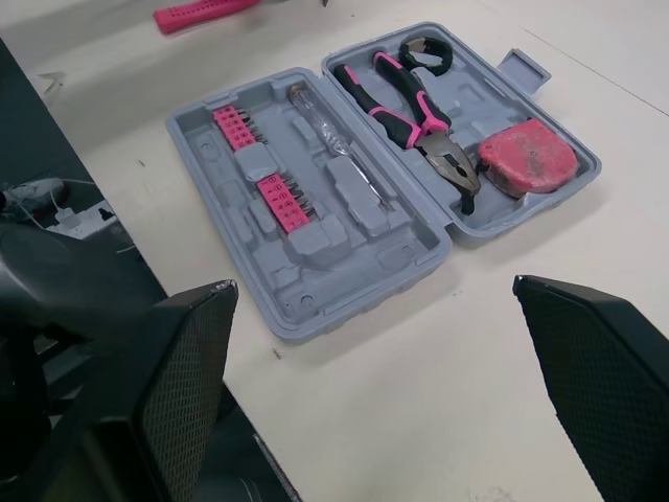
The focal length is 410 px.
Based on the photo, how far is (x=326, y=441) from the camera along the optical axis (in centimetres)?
21.5

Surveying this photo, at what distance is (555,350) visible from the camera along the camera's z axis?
0.279 ft

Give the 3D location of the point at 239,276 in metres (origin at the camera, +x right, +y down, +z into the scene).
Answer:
(-0.061, 0.015, 0.260)

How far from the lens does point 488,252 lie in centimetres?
27.2

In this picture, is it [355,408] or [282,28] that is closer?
[355,408]

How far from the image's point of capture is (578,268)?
267mm

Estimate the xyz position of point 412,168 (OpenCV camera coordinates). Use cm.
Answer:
(5.3, -5.8, 28.2)

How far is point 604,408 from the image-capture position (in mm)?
70

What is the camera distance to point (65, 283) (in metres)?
0.344

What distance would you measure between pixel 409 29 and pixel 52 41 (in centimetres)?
33.7

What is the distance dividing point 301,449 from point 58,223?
1.176m

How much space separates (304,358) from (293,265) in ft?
0.186

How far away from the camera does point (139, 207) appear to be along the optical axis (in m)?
0.289

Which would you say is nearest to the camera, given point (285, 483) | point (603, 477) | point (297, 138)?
point (603, 477)

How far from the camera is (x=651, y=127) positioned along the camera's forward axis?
1.104ft

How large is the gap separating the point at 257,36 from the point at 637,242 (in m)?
0.367

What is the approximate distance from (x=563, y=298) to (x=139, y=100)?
36.7cm

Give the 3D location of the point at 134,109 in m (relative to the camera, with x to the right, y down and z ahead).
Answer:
(-0.168, -0.120, 0.341)

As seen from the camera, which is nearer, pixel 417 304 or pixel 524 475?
pixel 524 475

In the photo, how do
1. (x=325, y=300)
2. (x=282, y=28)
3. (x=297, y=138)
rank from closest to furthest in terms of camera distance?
(x=325, y=300)
(x=297, y=138)
(x=282, y=28)

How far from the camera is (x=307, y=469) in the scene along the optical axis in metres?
0.209

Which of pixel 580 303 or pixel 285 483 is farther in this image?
pixel 285 483

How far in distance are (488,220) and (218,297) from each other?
22.4 cm
